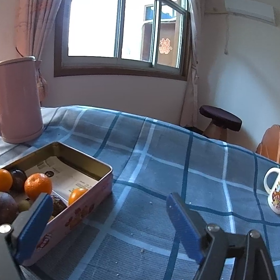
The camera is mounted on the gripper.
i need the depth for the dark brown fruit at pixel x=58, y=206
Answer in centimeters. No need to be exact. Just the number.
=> 18
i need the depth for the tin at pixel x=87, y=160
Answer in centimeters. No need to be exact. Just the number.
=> 28
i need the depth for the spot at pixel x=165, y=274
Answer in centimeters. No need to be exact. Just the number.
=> 15
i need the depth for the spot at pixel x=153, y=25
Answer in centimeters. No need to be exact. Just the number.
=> 157
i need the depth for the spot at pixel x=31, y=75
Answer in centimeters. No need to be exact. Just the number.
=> 33
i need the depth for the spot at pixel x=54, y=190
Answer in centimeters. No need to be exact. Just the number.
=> 24
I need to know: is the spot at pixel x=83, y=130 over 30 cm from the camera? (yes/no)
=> yes
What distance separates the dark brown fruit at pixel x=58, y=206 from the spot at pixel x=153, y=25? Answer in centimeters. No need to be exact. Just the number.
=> 201
